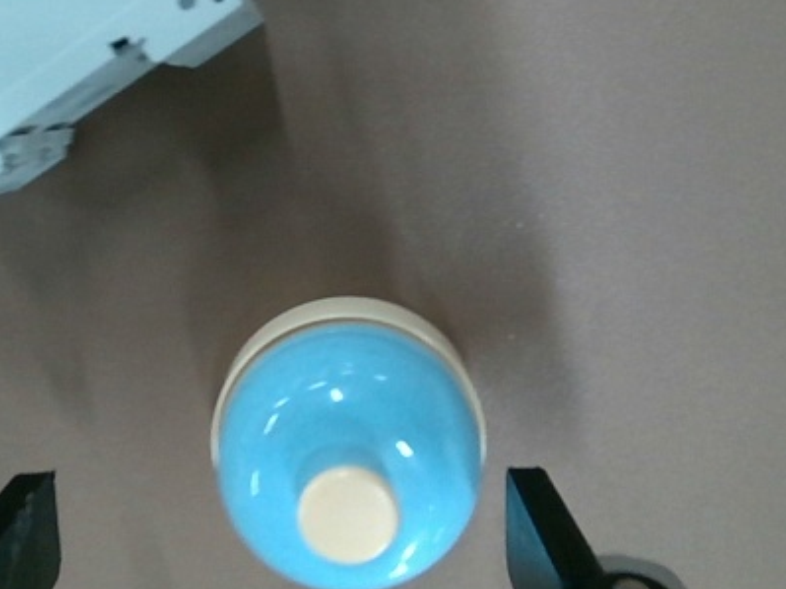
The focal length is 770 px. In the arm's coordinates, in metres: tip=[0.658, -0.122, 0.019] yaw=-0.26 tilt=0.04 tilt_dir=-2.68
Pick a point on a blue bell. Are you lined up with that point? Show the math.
Blue bell: at (347, 469)
Spot straight below the gripper: (281, 483)
Gap right in the image ≈ 0.014 m
Gap up in the image ≈ 0.010 m
Image right, in the arm's axes = (cos(yaw), sin(yaw)) = (cos(-0.26), sin(-0.26)) = (0.966, -0.257)
Image up, in the arm's axes = (-sin(yaw), cos(yaw)) = (0.257, 0.966)
Move = gap right × image right + gap up × image up = 0.014 × (0.966, -0.257) + 0.010 × (0.257, 0.966) = (0.016, 0.006) m
New position = tip + move = (0.658, -0.122) + (0.016, 0.006) = (0.674, -0.116) m
Distance to move = √(0.016² + 0.006²) = 0.017 m
Lined up (within 0.02 m)? 0.017 < 0.02, so yes
